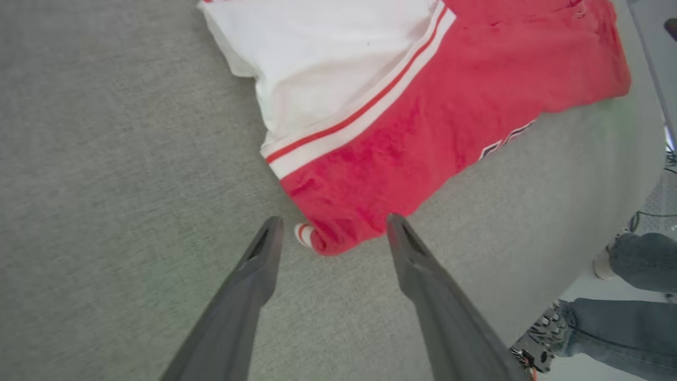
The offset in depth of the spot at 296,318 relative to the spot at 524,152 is -2.9 in.
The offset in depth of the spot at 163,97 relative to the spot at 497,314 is -2.2 in.
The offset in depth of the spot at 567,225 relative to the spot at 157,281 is 3.9 in.
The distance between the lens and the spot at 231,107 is 6.6 in.
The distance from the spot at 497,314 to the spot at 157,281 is 9.8 in.
